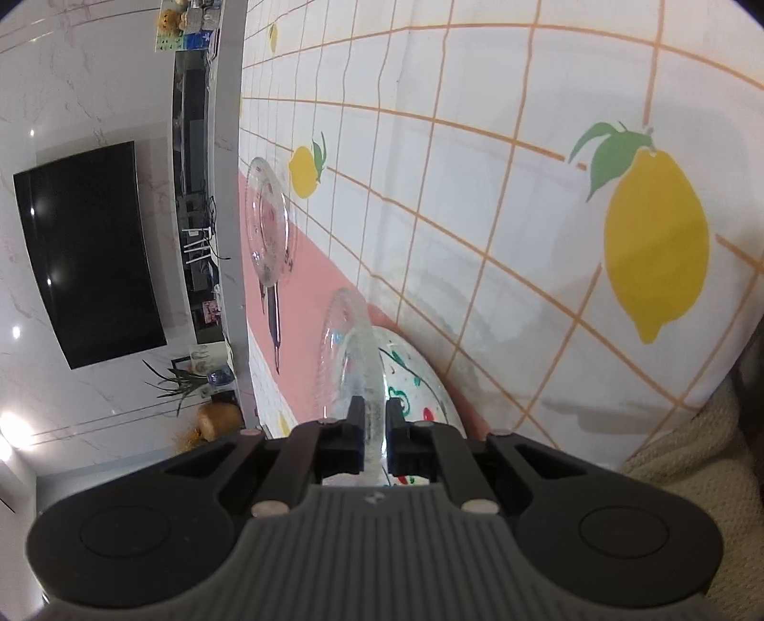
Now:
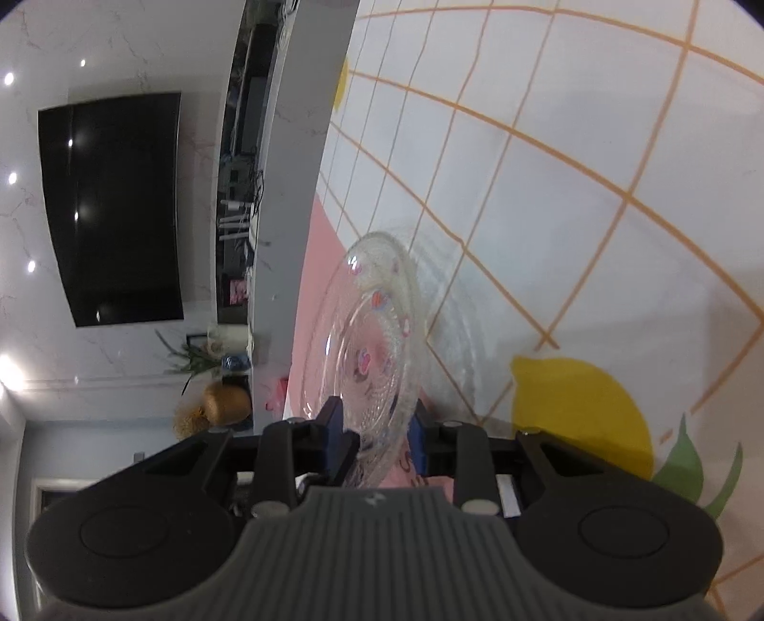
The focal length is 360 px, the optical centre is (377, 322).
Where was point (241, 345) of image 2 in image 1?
[222, 359]
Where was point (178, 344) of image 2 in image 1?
[166, 370]
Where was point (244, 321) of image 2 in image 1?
[220, 337]
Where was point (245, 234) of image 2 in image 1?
[207, 256]
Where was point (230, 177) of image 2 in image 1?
[187, 209]
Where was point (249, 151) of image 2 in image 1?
[199, 182]
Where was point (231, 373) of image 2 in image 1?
[218, 389]
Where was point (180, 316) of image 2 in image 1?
[163, 343]
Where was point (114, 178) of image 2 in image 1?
[86, 224]
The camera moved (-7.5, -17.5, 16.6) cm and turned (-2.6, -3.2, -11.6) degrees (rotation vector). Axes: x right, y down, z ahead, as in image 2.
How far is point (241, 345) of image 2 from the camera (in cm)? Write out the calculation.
Same point in image 1: (222, 359)
Lens distortion: too large to triangulate
Estimated depth ≈ 197.9 cm
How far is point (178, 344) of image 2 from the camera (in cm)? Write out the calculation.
Same point in image 1: (166, 370)
Lens distortion: too large to triangulate
Estimated depth ≈ 189.1 cm
